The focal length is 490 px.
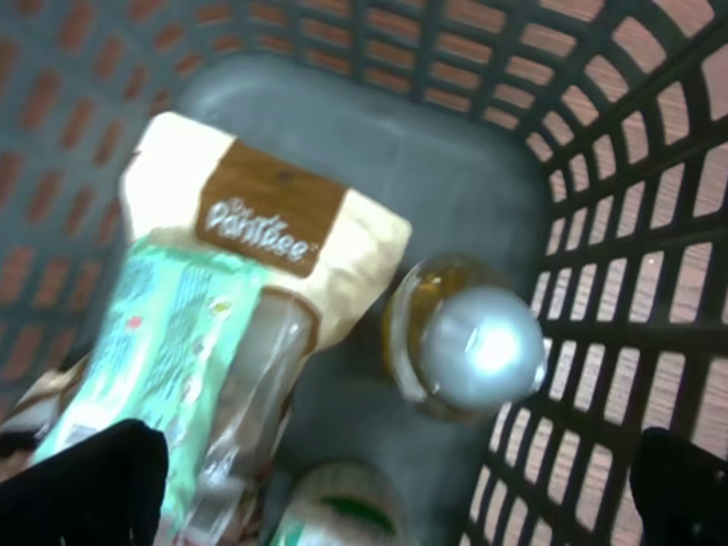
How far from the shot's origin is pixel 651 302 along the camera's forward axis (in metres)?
0.166

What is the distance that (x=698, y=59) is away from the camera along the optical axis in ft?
0.525

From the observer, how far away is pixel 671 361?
0.146 metres

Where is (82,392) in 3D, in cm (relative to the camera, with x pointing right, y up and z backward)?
(-12.8, -5.4, -23.0)

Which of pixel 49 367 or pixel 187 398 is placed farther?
pixel 49 367

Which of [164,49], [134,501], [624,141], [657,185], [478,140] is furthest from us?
[478,140]

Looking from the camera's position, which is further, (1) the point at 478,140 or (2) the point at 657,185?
(1) the point at 478,140

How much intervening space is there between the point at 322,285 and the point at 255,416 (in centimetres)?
7.3

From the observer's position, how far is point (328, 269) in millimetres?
258

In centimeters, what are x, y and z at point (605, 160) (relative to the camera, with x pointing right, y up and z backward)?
(11.3, 5.3, -22.2)

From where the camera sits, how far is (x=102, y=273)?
26.8 centimetres

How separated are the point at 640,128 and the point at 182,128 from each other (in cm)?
22.6

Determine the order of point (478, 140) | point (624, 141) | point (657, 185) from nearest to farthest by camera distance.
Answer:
point (657, 185) < point (624, 141) < point (478, 140)

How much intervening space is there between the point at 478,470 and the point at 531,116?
192mm

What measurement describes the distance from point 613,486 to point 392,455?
145mm

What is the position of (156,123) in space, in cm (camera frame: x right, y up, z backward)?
(-11.1, 8.0, -27.1)

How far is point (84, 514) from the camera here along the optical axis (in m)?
0.078

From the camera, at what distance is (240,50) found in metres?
0.285

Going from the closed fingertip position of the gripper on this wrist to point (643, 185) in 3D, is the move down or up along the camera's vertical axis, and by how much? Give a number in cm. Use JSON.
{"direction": "up", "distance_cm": 6.9}

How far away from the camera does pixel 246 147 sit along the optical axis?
0.910ft

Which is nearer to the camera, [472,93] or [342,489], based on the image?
[342,489]

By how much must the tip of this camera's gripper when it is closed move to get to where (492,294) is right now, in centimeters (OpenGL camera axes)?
(2.9, 2.8, -3.2)

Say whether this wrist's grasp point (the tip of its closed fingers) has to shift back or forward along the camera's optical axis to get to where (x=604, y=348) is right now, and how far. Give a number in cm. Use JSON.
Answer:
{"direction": "forward", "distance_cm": 9.1}

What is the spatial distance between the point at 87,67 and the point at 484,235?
0.705 feet

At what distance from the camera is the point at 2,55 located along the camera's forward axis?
184 millimetres

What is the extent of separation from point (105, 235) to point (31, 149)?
0.208ft

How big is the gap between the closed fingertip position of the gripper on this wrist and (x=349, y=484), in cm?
15.7
